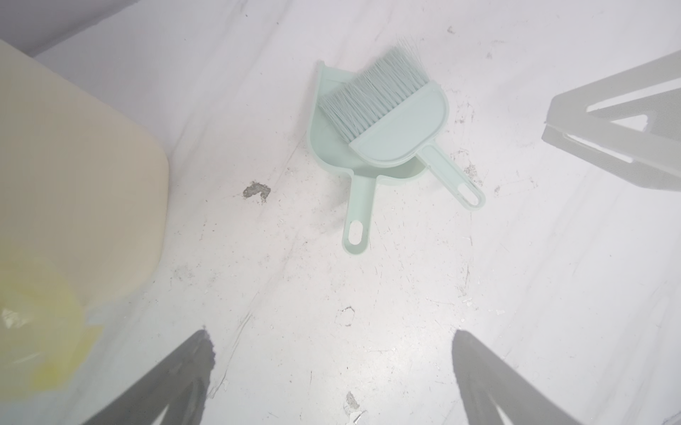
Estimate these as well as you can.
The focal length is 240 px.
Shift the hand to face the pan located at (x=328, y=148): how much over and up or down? left: 0 centimeters; up: 2 centimeters
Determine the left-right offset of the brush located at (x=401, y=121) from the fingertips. right: 8 centimeters
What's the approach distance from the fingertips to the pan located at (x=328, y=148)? 22 centimeters
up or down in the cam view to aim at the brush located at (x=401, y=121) up
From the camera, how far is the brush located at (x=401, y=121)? 27 centimeters
